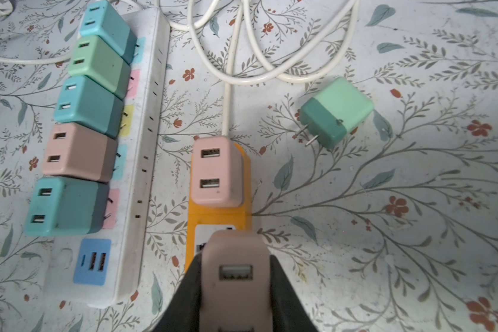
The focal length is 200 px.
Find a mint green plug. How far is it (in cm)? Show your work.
Location: (333, 112)
Edge pixels: (318, 93), (352, 129)
Size in the image = √((352 - 318)² + (129 - 93)²) = 50 px
Actual size ≈ 4.0 cm
Distance = focal length × actual size / size in the image = 200 × 4.0 / 50 = 16.0 cm
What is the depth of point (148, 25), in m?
0.244
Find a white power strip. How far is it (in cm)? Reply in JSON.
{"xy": [115, 273], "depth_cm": 16.9}
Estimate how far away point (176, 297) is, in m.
0.069
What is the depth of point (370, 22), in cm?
21.4
